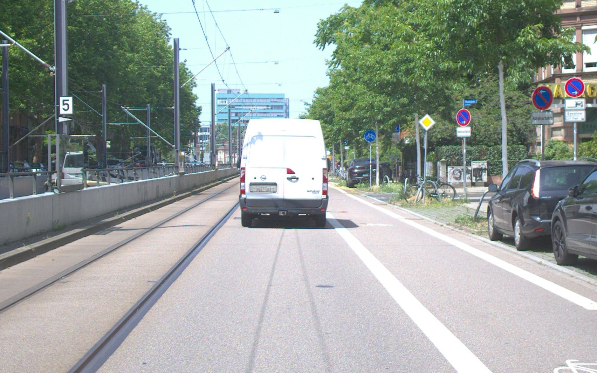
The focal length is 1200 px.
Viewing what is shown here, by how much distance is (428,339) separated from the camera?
10539 millimetres

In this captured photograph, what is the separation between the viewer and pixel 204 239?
77.0 ft

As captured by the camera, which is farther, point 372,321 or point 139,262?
point 139,262

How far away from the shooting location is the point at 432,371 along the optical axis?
890cm

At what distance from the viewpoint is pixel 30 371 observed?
8.72 meters

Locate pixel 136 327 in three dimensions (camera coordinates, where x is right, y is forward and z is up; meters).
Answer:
(-1.51, 11.23, -1.32)

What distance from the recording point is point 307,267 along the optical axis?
57.5 feet

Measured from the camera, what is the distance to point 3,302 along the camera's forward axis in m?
13.1

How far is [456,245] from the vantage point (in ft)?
73.2

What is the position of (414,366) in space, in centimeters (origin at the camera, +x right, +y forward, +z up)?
(88, 909, -135)

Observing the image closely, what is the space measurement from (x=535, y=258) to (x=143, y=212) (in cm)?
1549

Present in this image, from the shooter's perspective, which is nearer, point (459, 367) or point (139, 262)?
point (459, 367)

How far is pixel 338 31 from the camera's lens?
2667 inches

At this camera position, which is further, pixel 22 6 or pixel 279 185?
pixel 22 6

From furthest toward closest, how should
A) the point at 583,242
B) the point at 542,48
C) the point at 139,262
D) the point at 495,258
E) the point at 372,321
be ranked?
the point at 542,48, the point at 495,258, the point at 139,262, the point at 583,242, the point at 372,321

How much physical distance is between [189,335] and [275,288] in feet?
13.5

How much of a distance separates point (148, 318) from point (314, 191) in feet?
48.8

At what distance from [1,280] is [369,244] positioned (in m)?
8.61

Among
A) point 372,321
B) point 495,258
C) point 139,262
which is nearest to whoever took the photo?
point 372,321

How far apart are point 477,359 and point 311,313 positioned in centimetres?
306

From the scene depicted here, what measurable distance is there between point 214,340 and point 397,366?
6.31 ft

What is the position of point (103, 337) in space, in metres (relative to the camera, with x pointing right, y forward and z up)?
(-1.69, 10.36, -1.29)

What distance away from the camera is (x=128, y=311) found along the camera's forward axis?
40.1 feet
